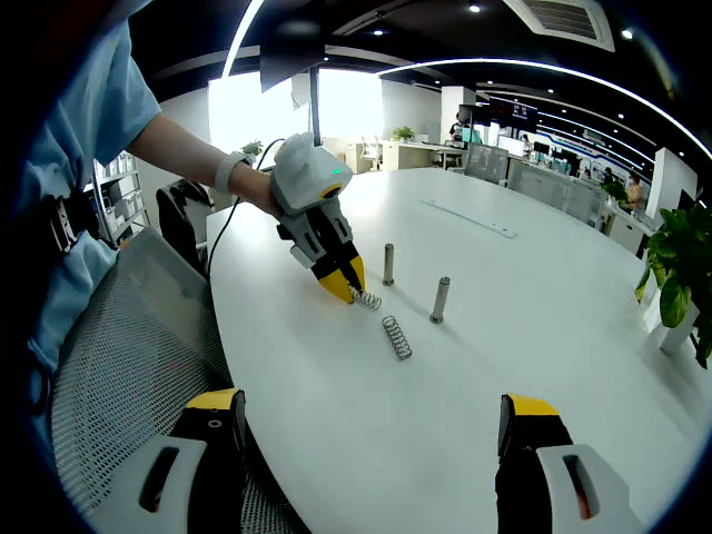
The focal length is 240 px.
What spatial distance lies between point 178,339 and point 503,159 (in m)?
2.42

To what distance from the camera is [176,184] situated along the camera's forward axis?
902mm

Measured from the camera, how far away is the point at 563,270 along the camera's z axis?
353mm

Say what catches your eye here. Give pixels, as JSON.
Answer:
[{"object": "mesh chair", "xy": [122, 367]}]

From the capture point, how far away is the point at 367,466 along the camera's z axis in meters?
0.14

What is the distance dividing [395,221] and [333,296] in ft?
0.89

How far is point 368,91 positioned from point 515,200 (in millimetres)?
4650

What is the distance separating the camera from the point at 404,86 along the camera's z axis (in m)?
3.81

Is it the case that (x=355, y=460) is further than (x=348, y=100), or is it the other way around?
(x=348, y=100)

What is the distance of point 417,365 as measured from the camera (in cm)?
22.3

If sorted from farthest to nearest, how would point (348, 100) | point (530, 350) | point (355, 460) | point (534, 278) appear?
point (348, 100) → point (534, 278) → point (530, 350) → point (355, 460)

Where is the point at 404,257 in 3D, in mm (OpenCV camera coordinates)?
(62, -43, 387)

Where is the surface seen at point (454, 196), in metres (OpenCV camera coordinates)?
(0.283, -0.281, 0.689)

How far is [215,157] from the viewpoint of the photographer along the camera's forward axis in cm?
22.3

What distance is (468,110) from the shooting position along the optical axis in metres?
2.76

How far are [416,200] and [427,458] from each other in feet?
2.06

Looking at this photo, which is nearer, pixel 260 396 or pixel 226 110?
pixel 260 396

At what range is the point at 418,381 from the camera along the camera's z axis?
208mm
